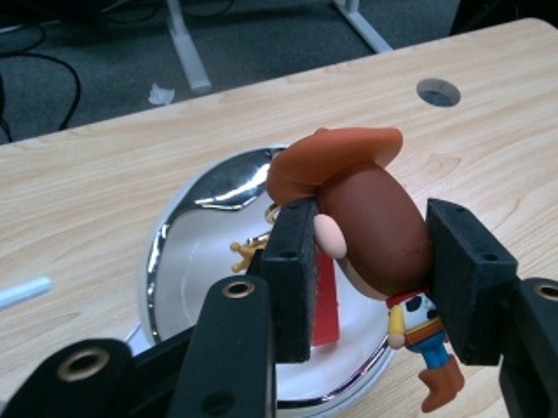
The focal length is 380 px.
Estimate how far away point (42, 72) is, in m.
1.30
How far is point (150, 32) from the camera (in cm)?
149.3
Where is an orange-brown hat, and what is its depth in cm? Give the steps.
Pixel: (335, 155)
Edges: (322, 127), (339, 175)
Apparent span = sqrt((339 - 322)^2 + (175 - 127)^2) = 51 px
Real span: about 1.4 cm
Depth = focal length * real span / apparent span = 380 * 1.4 / 51 = 10.4 cm
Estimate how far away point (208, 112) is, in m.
0.36
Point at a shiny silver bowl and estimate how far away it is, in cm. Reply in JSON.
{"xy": [183, 251], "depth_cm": 16.2}
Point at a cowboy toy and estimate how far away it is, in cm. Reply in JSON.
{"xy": [374, 232], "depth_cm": 9.4}
